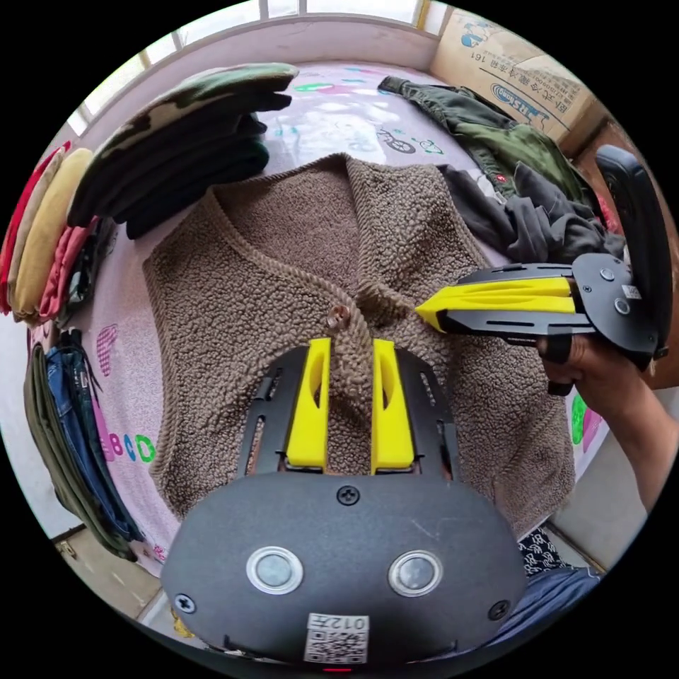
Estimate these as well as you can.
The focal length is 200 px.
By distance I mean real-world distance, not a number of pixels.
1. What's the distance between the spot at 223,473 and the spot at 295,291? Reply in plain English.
Straight-line distance, the spot at 223,473 to the spot at 295,291: 18.3 centimeters.
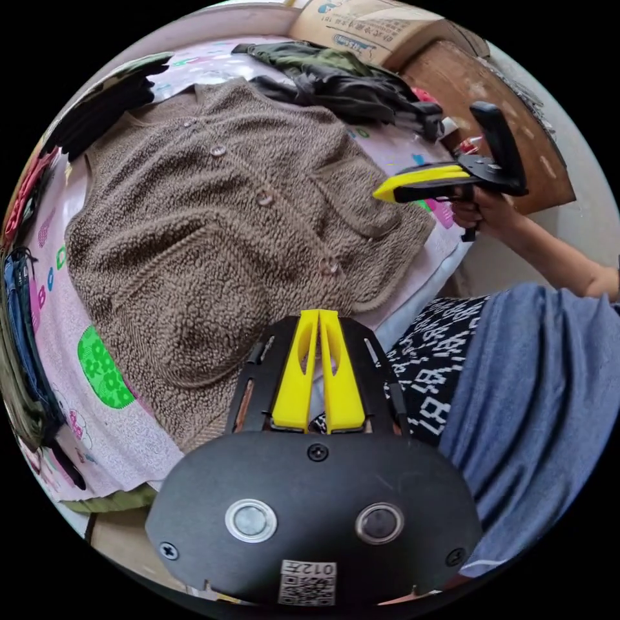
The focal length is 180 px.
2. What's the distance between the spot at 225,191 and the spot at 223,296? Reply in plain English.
Straight-line distance, the spot at 225,191 to the spot at 223,296: 13.6 centimeters.
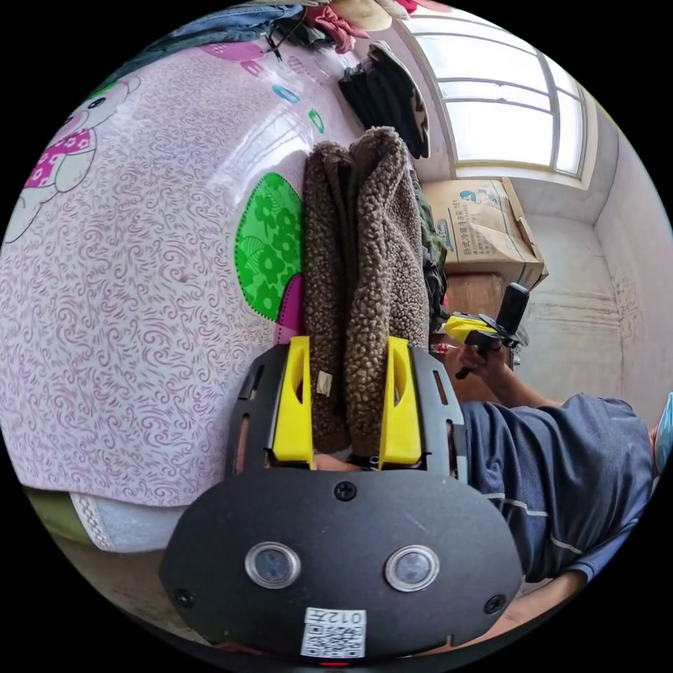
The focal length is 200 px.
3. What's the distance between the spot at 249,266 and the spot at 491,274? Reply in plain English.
Straight-line distance, the spot at 249,266 to the spot at 491,274: 161.1 centimeters.
